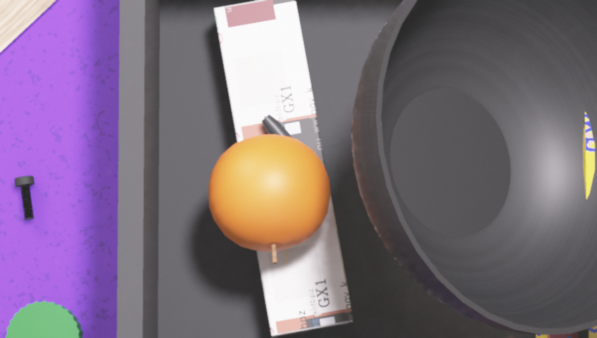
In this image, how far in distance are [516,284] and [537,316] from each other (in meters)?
0.03

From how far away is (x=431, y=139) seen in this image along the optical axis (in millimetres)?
1068

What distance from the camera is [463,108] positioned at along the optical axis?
1082 mm

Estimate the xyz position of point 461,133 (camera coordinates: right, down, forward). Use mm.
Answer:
(87, -19, 1079)

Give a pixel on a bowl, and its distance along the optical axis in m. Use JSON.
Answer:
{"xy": [485, 156], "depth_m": 1.085}

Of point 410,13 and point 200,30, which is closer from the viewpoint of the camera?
point 410,13

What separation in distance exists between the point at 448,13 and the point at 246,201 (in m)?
0.14

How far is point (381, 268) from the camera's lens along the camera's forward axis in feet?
3.84

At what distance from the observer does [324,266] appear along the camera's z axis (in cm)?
113.2

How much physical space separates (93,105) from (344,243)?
6.58 inches

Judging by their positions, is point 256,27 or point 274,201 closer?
point 274,201

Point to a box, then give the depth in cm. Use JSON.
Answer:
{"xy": [287, 96], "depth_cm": 114.3}

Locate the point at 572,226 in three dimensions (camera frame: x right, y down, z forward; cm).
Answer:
(14.7, 3.1, 108.4)

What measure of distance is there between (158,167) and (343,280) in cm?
13.2

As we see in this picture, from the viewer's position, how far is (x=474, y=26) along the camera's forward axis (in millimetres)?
1072

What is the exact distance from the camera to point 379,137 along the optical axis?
96.0 centimetres

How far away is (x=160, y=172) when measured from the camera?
1.18 metres

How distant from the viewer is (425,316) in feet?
3.83
